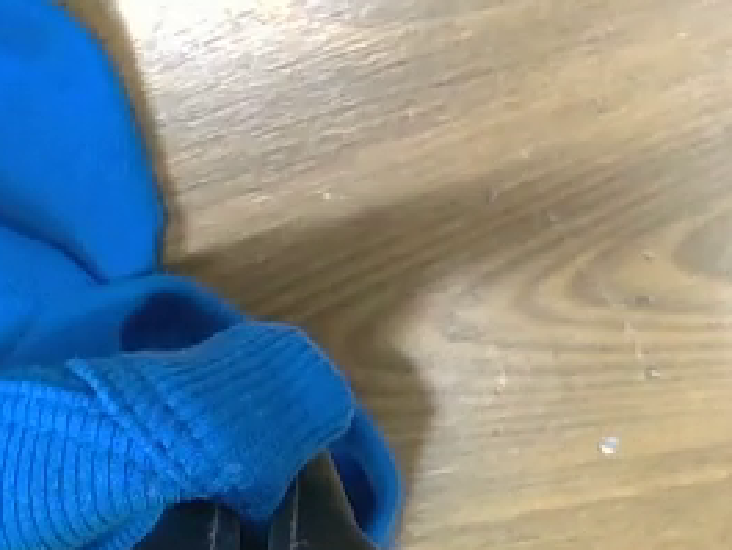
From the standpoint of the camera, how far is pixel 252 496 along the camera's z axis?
0.114 m

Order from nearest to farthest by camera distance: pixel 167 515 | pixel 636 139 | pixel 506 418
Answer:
pixel 167 515 < pixel 636 139 < pixel 506 418

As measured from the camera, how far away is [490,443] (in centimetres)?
22.4

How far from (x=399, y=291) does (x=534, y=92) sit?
0.154 ft

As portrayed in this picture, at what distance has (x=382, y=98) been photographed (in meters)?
0.209

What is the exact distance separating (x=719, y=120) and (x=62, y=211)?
127mm

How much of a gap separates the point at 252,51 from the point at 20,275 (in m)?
0.063

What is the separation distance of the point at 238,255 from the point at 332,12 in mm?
52

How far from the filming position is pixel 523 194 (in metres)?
0.209

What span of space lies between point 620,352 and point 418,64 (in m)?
0.068

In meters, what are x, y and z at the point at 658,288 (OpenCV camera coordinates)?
(0.055, 0.003, 0.209)

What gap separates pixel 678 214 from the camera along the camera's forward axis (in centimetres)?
20.4

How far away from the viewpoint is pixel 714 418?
214mm

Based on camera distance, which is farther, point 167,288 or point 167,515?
point 167,288

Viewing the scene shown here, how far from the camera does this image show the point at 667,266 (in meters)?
0.207

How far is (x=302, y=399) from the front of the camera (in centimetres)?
13.1

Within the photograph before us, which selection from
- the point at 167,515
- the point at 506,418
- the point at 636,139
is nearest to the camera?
the point at 167,515

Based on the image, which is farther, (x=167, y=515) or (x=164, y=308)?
(x=164, y=308)

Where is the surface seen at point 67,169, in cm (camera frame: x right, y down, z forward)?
(-6.0, -2.1, 21.5)

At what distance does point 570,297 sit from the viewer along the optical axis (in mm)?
212

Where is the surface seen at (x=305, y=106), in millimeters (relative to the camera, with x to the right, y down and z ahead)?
(-12, -33, 212)

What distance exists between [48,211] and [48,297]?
0.057 feet
